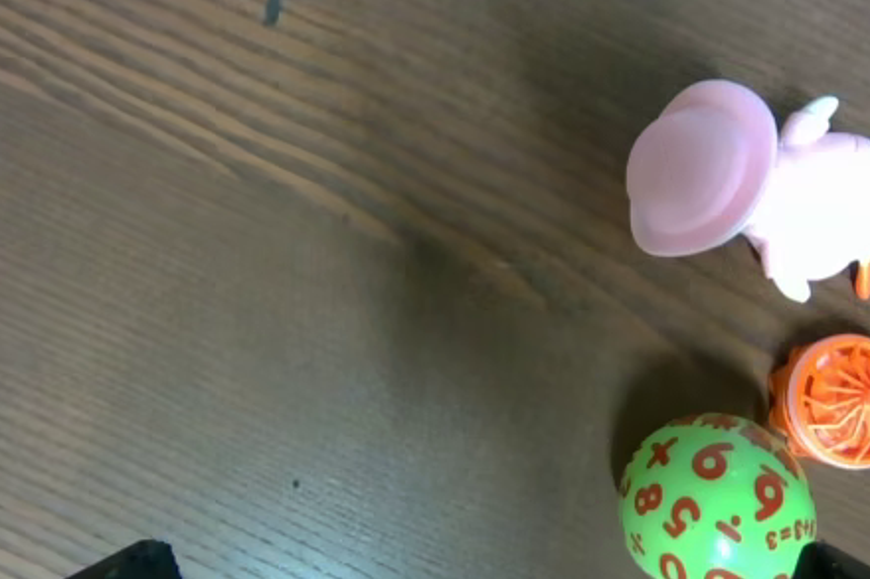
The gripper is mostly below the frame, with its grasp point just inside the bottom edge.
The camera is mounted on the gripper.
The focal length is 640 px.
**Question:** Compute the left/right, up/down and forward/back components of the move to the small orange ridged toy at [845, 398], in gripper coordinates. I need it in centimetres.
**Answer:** In the end effector's own frame, reaching the small orange ridged toy at [845, 398] takes a move of 14.3cm right, 5.2cm down and 14.1cm forward.

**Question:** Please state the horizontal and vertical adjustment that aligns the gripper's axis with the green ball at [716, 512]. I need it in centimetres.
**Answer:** In the tool frame, pointing the fingers straight at the green ball at [716, 512] calls for a shift of 7.7cm right and 6.0cm down.

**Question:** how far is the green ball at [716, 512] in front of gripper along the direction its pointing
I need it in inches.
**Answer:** I'd say 3.4in.

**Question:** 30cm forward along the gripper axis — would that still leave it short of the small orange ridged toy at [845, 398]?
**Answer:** No.

